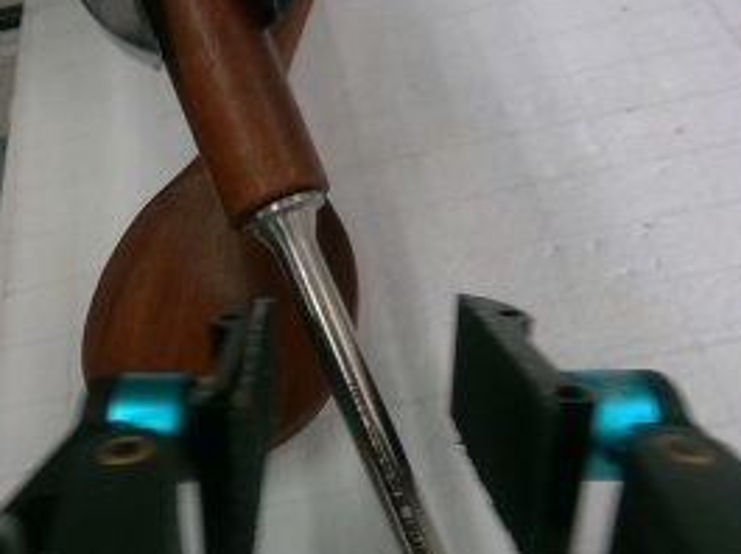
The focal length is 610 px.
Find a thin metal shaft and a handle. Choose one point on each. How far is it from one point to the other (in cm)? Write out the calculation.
Thin metal shaft: pixel (283, 222), depth ~ 7.7 cm
Handle: pixel (258, 155), depth ~ 9.0 cm
Difference in the image plane ~ 1.3 cm
Depth difference = 9.0 - 7.7 = 1.3 cm
Total distance = sqrt(difference in the image plane**2 + depth difference**2) = sqrt(1.3**2 + 1.3**2) = 1.8 cm
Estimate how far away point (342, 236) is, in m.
0.165
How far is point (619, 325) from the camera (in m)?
0.157
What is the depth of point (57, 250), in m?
0.196
